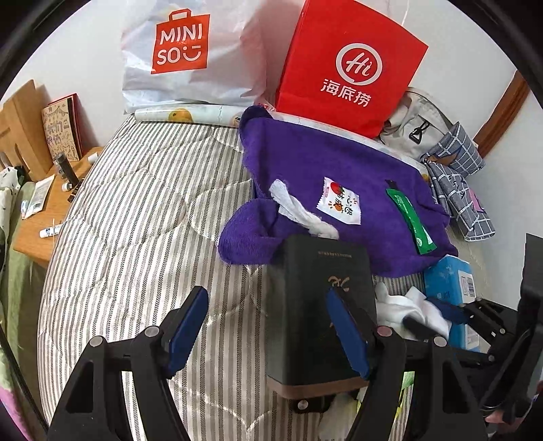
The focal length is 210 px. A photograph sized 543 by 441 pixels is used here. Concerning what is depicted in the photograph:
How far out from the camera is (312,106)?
12.86 inches

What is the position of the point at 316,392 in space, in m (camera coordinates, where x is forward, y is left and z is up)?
(0.104, -0.031, -0.101)

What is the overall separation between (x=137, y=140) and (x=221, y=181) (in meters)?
0.165

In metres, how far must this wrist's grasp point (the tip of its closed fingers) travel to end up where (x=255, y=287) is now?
0.069

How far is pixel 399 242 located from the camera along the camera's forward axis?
0.262 m

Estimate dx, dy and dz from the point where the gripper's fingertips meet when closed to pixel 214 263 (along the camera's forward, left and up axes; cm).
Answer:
(6.7, 5.2, 0.8)

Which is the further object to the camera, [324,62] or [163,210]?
[324,62]

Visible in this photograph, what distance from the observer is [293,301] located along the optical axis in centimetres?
13.5

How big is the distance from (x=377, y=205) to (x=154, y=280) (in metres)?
0.312

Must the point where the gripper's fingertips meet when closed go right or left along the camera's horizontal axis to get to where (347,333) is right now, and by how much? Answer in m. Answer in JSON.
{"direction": "right", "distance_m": 0.037}

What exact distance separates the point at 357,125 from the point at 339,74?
119mm

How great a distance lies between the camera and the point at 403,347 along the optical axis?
5.9cm

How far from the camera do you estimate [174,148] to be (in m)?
0.258

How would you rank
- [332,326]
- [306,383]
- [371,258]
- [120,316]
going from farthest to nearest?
[371,258] → [120,316] → [332,326] → [306,383]

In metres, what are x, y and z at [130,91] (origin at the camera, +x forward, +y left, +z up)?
(0.235, 0.238, 0.249)

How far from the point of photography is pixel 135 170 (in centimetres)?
22.8

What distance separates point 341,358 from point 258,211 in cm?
14.0

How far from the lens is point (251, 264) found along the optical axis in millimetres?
204

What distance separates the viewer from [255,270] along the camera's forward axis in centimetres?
20.5

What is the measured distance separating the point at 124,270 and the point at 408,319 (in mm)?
282

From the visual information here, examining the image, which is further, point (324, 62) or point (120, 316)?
point (324, 62)

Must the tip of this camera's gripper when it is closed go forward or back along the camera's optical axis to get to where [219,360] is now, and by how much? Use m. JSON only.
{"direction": "forward", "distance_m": 0.025}

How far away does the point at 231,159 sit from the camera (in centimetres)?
27.0

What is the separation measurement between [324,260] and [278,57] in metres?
0.372

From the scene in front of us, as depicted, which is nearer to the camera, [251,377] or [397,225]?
[251,377]

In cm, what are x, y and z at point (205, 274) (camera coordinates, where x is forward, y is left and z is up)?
(19.1, 6.0, -3.7)

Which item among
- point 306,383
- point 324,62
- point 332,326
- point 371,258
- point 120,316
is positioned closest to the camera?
point 306,383
